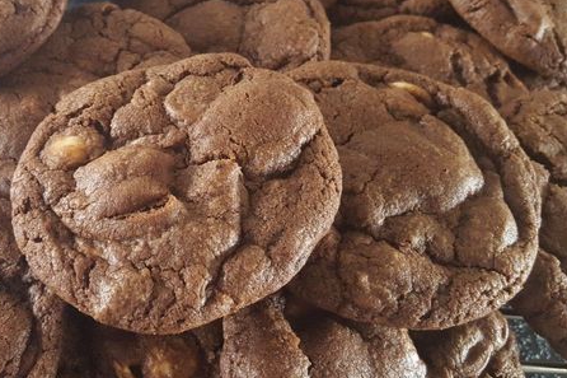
How do the spot at pixel (x=27, y=5) and the spot at pixel (x=375, y=299) compare, which is closer to the camera? the spot at pixel (x=375, y=299)
How far away from the viewer does the chocolate cookie at pixel (x=174, y=191) sit? 24.2 centimeters
From where this photo was taken, how far away is the spot at pixel (x=75, y=134)? 25.9 centimeters
Is the spot at pixel (x=196, y=203) more than 51 centimeters from where the picture was taken? no
Distance, the spot at pixel (x=375, y=299) to the chocolate cookie at pixel (x=174, y=191)? 6.1 centimeters
